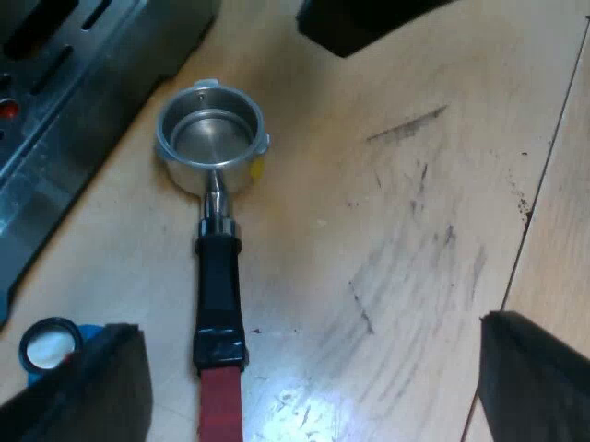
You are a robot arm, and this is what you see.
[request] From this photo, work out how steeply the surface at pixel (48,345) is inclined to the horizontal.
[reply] 2 deg
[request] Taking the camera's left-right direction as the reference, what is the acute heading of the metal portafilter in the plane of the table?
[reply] 88 deg
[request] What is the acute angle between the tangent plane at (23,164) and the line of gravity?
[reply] 73 deg
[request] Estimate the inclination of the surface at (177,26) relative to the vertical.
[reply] 12 deg
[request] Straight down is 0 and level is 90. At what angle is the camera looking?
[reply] 27 deg
